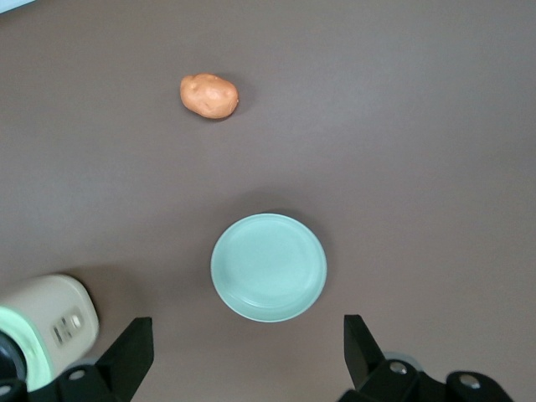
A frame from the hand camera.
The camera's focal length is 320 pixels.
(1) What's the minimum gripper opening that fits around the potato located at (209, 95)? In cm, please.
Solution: around 6.2cm
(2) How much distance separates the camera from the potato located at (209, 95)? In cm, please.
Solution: around 48.8cm
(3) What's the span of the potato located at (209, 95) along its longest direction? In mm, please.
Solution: around 91mm
